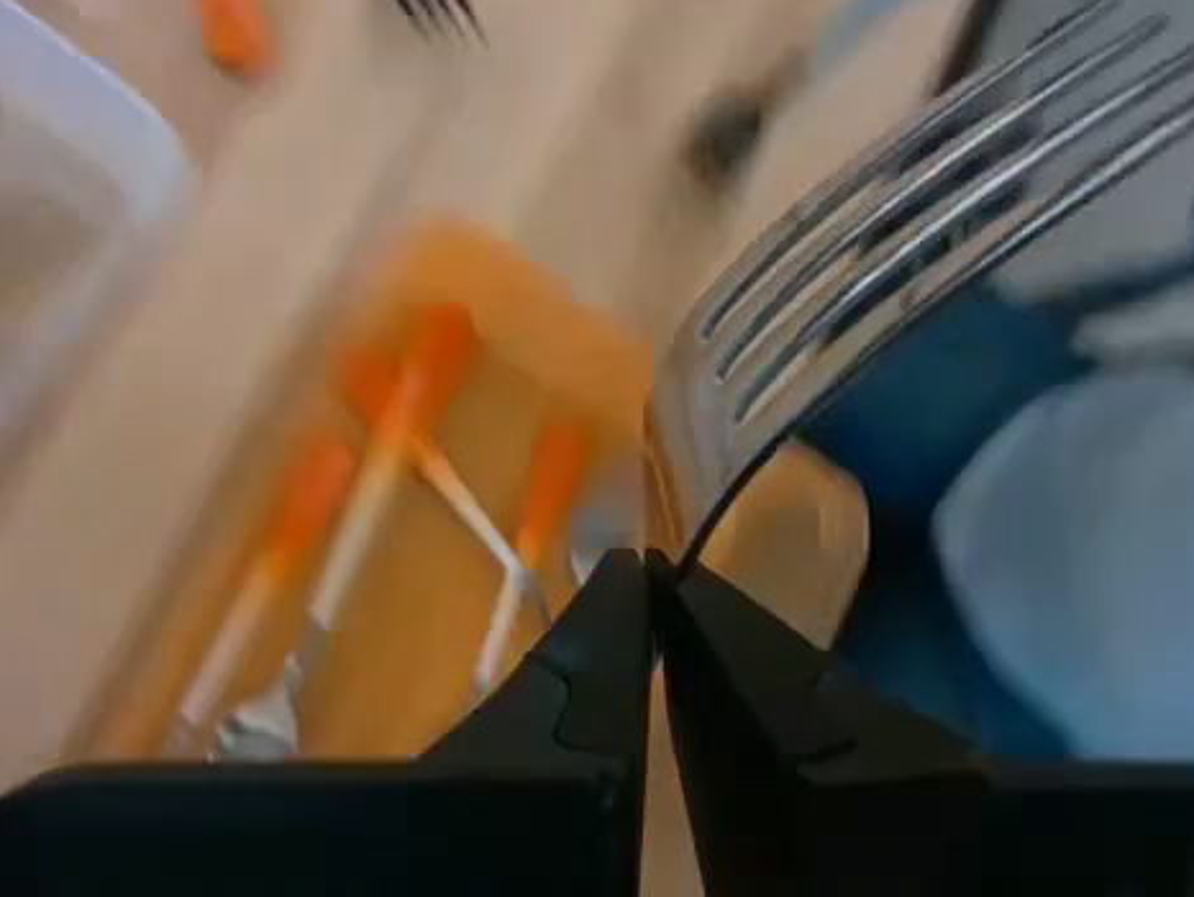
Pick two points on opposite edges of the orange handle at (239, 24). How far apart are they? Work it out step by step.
Real span ≈ 1.9 cm
Endpoints: (203, 24), (267, 24)
Span in pixels = 267 − 203 = 64 px
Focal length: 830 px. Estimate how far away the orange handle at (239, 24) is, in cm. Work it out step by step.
Depth = focal length × real span ÷ span in pixels = 830 × 1.9 ÷ 64 = 24.6 cm
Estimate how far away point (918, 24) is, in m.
0.37
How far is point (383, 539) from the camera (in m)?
0.28
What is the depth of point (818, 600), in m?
0.35
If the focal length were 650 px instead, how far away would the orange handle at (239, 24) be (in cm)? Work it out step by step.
Depth = focal length × real span ÷ span in pixels = 650 × 1.9 ÷ 64 = 19.3 cm
